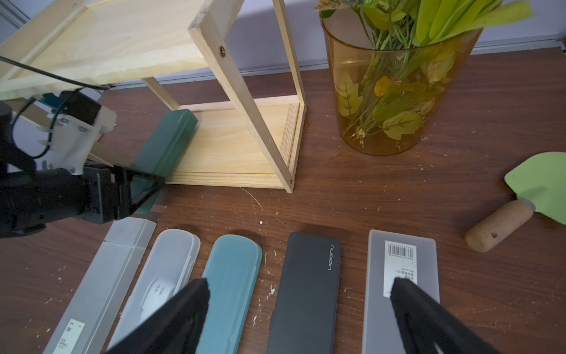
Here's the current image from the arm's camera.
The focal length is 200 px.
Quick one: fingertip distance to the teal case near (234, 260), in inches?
8.3
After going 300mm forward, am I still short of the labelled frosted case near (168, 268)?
No
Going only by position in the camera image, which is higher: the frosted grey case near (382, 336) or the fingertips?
The fingertips
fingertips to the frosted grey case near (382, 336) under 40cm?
Yes
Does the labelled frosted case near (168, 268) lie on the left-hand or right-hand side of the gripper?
left
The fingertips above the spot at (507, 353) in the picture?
Yes
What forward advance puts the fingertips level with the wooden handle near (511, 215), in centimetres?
11.6
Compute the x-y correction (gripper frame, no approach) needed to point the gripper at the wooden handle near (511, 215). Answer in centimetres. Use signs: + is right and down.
24.2, 4.4
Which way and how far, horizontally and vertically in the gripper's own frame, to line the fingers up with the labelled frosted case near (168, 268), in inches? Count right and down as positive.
-7.5, 6.5
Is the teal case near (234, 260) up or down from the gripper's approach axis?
down
